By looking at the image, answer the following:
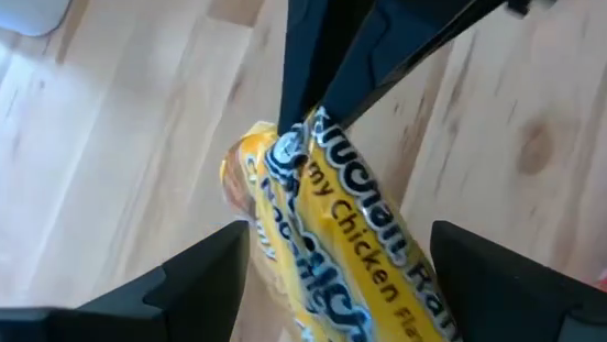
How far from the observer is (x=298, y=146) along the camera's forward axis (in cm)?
10.5

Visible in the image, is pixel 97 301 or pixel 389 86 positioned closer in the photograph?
pixel 97 301

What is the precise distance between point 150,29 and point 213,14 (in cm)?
4.9

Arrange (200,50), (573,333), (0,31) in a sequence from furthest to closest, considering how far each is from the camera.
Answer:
(0,31) > (200,50) > (573,333)

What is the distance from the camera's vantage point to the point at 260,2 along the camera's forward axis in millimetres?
252

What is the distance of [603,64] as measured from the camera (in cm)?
21.0

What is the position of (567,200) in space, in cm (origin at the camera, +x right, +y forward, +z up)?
(15.5, 20.2, -1.7)

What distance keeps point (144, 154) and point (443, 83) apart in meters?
0.20

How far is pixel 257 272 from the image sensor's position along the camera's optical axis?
22.4 centimetres

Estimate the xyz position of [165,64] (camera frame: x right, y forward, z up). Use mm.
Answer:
(-98, 257, 76)

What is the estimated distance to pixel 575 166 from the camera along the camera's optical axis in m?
0.20

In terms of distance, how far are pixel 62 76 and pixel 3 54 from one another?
5.6cm

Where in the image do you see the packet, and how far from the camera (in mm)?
(342,234), 93 mm

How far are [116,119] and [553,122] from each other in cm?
28.9

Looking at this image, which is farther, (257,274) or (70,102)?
(70,102)

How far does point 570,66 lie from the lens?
21.3cm

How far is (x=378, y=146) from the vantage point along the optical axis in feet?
0.74

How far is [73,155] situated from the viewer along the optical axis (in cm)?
25.8
